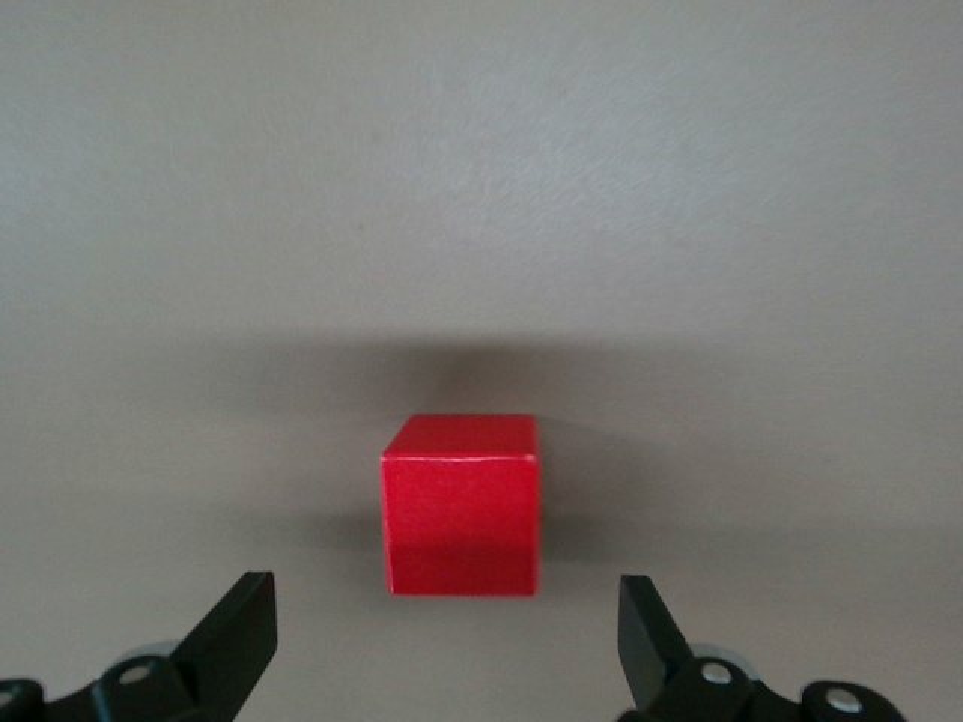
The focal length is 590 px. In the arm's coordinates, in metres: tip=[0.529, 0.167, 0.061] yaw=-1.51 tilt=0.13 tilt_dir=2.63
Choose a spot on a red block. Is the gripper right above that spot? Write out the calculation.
Red block: at (459, 474)
Spot straight below the gripper: (458, 551)
Gap right in the image ≈ 0.002 m
Gap up in the image ≈ 0.025 m
Image right, in the arm's axes = (cos(yaw), sin(yaw)) = (cos(-1.51), sin(-1.51)) = (0.061, -0.998)
Image up, in the arm's axes = (-sin(yaw), cos(yaw)) = (0.998, 0.061)
Move = gap right · image right + gap up · image up = 0.002 · (0.061, -0.998) + 0.025 · (0.998, 0.061) = (0.025, 0.000) m
Target = tip + move = (0.529, 0.167) + (0.025, 0.000) = (0.554, 0.167) m
Length of the move = √(0.025² + 0.000²) = 0.025 m
Lined up (within 0.02 m)? 0.025 ≥ 0.02, so no
